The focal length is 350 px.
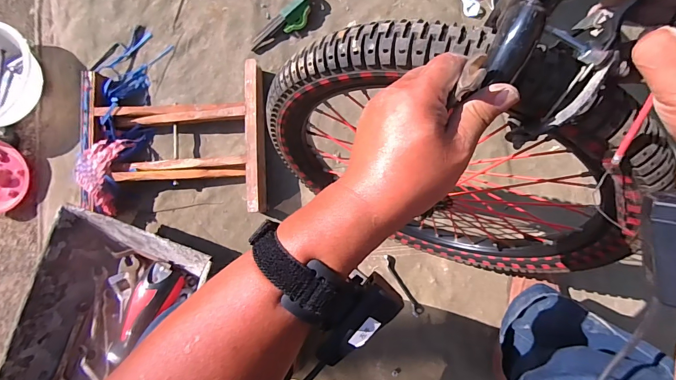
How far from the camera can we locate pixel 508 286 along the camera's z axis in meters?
0.700

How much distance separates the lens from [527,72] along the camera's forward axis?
0.879 feet

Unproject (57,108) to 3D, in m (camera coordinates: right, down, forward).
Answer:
(-0.637, -0.185, 0.816)

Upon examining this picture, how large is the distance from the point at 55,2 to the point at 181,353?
0.987 m

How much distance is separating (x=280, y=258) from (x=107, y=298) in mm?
730

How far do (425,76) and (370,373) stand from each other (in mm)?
676

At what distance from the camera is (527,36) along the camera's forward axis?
0.225 m

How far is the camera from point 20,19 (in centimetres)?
82.9

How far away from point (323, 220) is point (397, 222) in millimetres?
49

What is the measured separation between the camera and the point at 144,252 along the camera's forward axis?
75.1 cm

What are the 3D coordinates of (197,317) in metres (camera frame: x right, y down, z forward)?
(-0.087, 0.080, 0.223)

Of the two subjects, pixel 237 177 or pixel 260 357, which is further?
pixel 237 177

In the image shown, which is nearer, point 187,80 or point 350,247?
point 350,247

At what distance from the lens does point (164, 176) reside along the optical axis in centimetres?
76.2

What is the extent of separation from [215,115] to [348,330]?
60.4 centimetres

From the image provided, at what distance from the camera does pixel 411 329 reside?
734 millimetres

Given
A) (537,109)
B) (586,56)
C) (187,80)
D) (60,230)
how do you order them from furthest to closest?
(187,80)
(60,230)
(537,109)
(586,56)

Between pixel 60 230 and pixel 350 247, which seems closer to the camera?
pixel 350 247

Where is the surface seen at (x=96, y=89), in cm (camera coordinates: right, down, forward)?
(-50.8, -21.3, 75.4)

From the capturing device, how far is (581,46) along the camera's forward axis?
24.4 cm

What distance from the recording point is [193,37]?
793 millimetres

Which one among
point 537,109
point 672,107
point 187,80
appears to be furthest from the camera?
point 187,80
